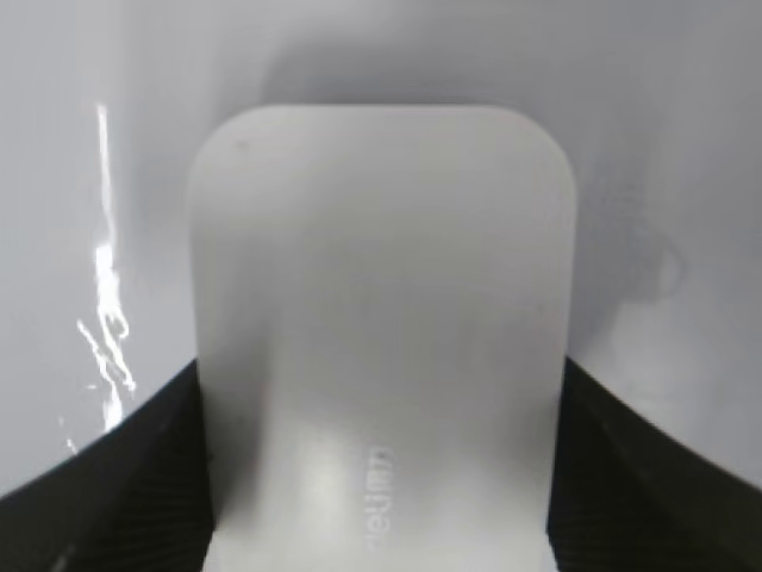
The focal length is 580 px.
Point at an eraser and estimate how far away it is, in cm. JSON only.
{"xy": [381, 274], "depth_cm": 9.6}
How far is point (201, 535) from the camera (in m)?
0.10
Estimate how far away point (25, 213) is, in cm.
15.2
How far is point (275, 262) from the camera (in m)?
0.10
